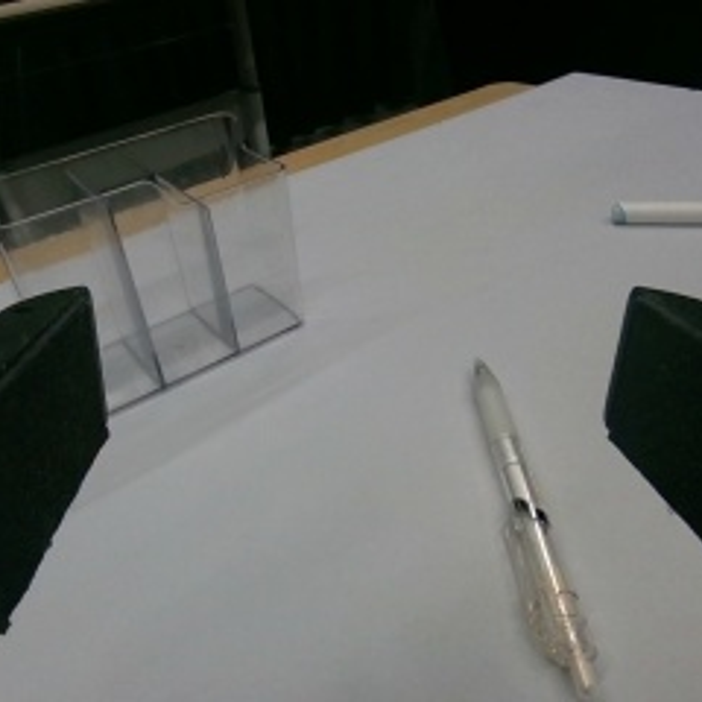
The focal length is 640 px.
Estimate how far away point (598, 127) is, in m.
0.537
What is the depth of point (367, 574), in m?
0.214
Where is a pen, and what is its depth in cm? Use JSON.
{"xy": [551, 604], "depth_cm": 19.6}
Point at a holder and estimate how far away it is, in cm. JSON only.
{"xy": [147, 220], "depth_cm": 26.8}
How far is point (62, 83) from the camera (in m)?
1.723
